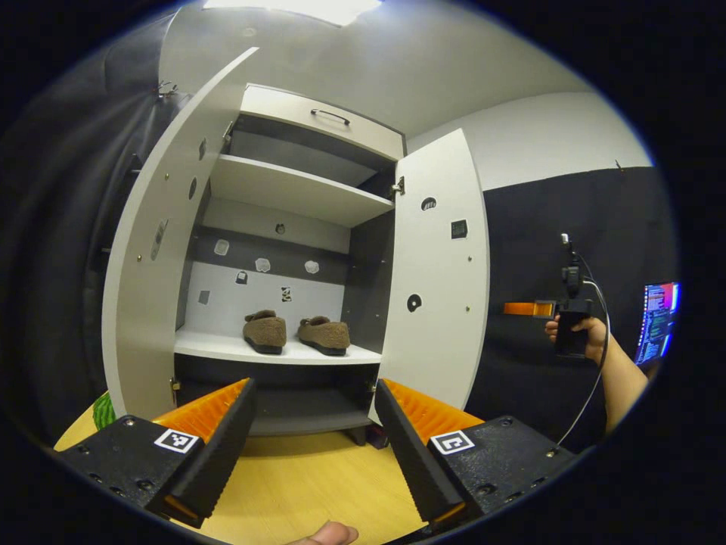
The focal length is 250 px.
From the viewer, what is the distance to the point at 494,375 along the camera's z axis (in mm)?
942

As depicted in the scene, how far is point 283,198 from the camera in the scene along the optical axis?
61.6cm

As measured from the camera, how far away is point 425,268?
48.5 centimetres

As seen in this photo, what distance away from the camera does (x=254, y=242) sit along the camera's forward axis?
2.140 feet

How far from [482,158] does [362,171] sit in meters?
1.095

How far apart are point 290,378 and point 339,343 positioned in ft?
1.046

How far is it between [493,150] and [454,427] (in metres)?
1.700

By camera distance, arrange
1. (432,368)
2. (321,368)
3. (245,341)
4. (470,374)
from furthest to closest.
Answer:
(321,368) > (245,341) > (432,368) > (470,374)

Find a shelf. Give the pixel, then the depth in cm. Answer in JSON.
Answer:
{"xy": [228, 348], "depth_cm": 39.6}

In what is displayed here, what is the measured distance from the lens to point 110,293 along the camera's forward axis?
10.5cm

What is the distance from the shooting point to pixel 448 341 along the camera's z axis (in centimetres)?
39.8

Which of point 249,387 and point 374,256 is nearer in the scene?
point 249,387

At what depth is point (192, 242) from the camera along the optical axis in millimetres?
472

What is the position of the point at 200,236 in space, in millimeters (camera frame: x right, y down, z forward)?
(-456, -121, 566)

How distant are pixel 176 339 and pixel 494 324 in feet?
3.723

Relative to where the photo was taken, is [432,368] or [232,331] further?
[232,331]

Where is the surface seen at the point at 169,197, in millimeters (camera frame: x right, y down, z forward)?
(-204, -96, 187)

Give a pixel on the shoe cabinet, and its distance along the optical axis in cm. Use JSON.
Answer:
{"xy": [296, 189], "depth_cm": 55.9}

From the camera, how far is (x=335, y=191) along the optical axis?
1.842 ft
